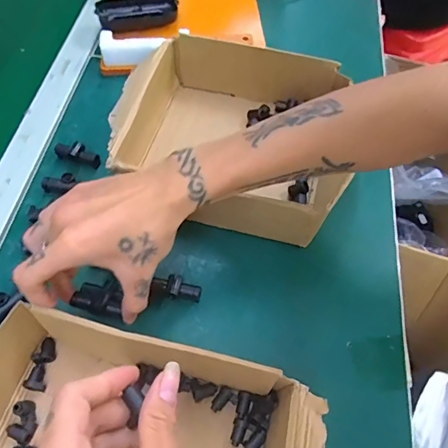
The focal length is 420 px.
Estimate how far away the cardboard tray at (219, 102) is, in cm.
46.0
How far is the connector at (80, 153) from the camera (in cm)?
46.7
